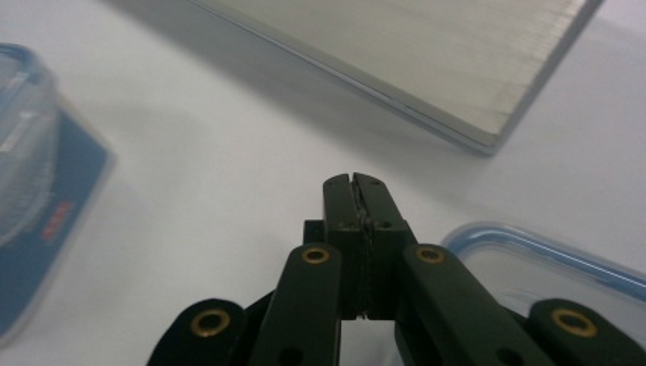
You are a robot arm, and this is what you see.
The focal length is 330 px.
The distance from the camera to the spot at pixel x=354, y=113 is 20.0 cm.
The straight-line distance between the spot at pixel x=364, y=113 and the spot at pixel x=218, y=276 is 12.2 cm.
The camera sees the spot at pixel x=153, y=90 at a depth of 22.2 cm.
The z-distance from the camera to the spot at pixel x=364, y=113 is 20.0 cm.
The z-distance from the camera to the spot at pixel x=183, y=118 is 20.8 cm.
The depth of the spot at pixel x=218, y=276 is 15.8 cm.
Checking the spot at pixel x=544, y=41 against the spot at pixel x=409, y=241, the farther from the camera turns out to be the spot at pixel x=544, y=41.
